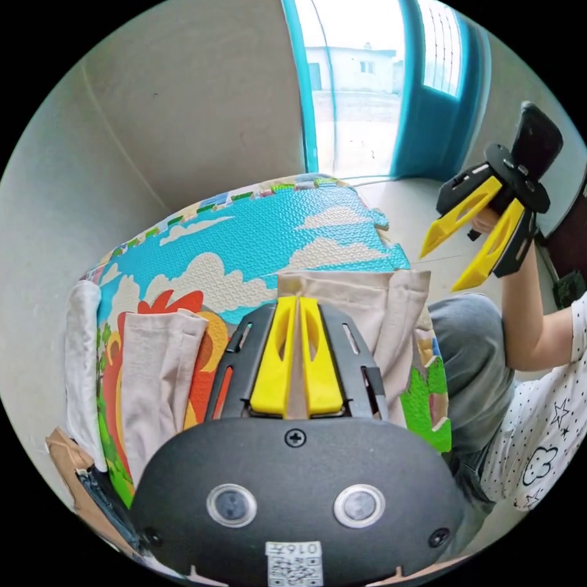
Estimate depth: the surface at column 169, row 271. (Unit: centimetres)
33.7 cm from the camera.
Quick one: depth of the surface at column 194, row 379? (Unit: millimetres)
Looks like 238 mm.
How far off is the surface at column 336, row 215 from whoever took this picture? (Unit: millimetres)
331 mm from the camera.
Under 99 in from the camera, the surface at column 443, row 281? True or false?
true
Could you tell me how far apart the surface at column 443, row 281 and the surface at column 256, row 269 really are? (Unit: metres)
Around 1.366 m, point to point.
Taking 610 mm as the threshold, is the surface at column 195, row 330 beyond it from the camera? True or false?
false
